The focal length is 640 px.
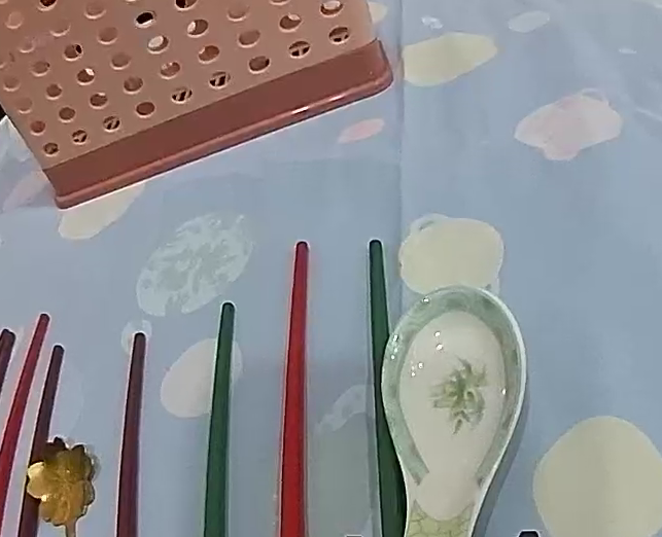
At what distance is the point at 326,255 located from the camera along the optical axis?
21.8cm

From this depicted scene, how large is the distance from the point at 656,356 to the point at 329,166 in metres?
0.149

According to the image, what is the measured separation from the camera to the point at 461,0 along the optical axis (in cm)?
34.8

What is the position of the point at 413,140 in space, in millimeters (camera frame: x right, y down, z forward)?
(31, -52, 251)

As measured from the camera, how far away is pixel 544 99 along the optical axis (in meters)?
0.248

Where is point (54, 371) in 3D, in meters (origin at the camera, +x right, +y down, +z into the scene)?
(-0.109, 0.035, 0.230)

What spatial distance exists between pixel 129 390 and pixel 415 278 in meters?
0.102

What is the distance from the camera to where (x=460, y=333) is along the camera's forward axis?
167 millimetres

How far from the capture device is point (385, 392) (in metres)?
0.162

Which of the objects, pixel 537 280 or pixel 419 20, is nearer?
pixel 537 280

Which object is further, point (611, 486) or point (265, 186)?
point (265, 186)

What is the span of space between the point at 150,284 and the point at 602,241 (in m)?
0.163

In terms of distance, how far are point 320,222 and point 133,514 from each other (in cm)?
11.9

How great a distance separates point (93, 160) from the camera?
1.001ft

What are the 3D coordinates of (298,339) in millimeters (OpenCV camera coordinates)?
(-10, 21, 194)

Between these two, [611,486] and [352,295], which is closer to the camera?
[611,486]

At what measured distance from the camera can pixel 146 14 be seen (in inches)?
10.26

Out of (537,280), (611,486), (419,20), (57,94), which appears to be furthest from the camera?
(419,20)

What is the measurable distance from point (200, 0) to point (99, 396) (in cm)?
16.7

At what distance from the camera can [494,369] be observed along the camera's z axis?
159 millimetres

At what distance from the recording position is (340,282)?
0.206m

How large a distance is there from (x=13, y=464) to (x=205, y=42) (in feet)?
0.617

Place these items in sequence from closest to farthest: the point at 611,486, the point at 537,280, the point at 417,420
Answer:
the point at 611,486
the point at 417,420
the point at 537,280
